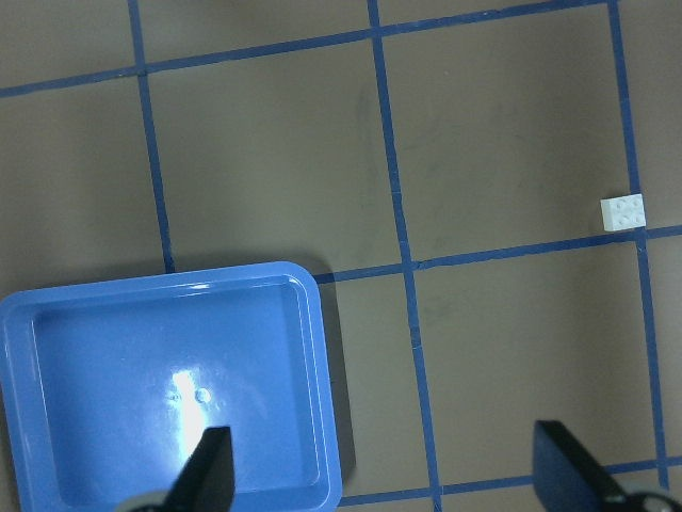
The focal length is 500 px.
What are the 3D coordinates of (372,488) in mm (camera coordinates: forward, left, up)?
(523, -31, -245)

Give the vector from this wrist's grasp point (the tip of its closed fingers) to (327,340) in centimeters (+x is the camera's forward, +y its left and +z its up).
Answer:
(35.7, 2.8, -3.1)

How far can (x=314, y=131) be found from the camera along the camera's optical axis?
0.507m

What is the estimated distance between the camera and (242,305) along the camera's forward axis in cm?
51.6

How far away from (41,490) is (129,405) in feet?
0.412

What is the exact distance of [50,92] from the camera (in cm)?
51.3

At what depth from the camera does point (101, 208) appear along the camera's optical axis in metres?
0.518

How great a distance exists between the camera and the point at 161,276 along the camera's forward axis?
1.600 feet

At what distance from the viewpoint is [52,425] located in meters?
0.529

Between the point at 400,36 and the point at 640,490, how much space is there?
531mm

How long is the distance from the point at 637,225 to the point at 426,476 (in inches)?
13.01

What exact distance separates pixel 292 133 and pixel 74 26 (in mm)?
252

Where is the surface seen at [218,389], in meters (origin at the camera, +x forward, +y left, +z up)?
(0.522, 0.131, -0.141)

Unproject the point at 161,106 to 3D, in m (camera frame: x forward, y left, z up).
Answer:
(0.510, 0.187, 0.154)

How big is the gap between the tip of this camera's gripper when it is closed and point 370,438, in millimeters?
385

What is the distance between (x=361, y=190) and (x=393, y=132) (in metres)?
0.066

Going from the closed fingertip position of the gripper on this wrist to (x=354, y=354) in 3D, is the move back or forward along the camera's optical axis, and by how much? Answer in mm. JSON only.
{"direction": "forward", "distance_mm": 357}

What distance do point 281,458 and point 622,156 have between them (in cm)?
46.8

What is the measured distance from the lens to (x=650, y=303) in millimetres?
505

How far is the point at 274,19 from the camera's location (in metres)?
0.502

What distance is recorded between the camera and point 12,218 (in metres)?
0.521

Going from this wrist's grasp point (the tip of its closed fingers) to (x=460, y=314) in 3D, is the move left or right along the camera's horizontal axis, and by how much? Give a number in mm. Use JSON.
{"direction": "right", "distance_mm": 110}
